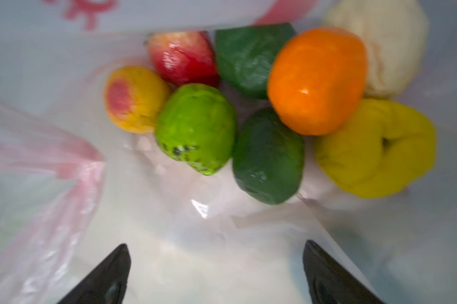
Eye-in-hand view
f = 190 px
Wrist-cam up/down from the gripper's centerline toward the red fruit at pixel x=182, y=59	Up
the red fruit at pixel x=182, y=59 side-to-side offset relative to the gripper	2.5 centimeters to the left
left or right from the jaws to the bright green fruit at pixel x=196, y=126	Left
fingertip distance (the peach-coloured fruit at pixel x=135, y=99)	12.6 centimeters
range to the cream-white fruit at pixel x=381, y=35 from gripper tips	15.5 centimeters
the yellow fruit at pixel x=376, y=148 horizontal offset from tool tip	10.7 centimeters to the right
the red fruit at pixel x=182, y=59 ahead of fingertips along the approach axis	11.3 centimeters
finger-to-orange fruit at pixel x=319, y=80 gap	10.0 centimeters
